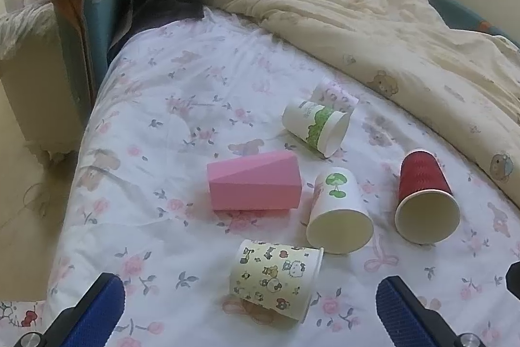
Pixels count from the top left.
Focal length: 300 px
1. What does the cartoon-print cup at <275, 277> measure across (centimetres)? Just the number.
6.9
2. Is the red cup at <428, 216> farther from the camera than the cartoon-print cup at <275, 277>, or is it the other way around?
red cup
